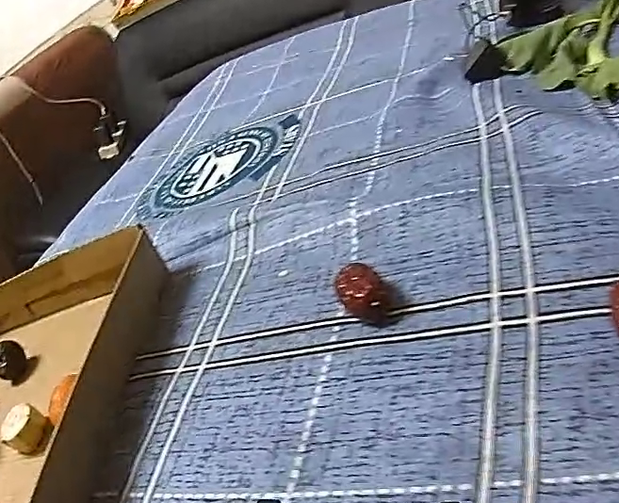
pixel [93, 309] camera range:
379 millimeters
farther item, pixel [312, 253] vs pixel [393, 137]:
pixel [393, 137]
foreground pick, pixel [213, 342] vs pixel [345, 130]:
pixel [213, 342]
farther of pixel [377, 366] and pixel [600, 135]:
pixel [600, 135]
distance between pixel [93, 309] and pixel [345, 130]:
224 millimeters
